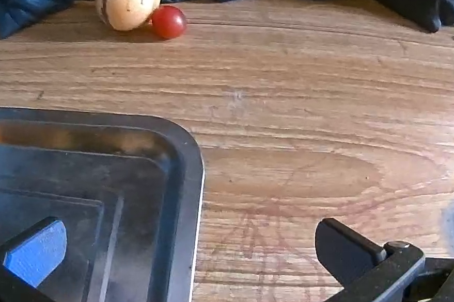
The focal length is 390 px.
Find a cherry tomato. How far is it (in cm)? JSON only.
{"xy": [167, 21], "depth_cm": 26.8}
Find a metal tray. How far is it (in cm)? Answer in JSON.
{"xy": [121, 179], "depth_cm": 21.5}
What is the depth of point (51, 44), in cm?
28.8
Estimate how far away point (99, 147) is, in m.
0.225
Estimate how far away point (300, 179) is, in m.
0.210
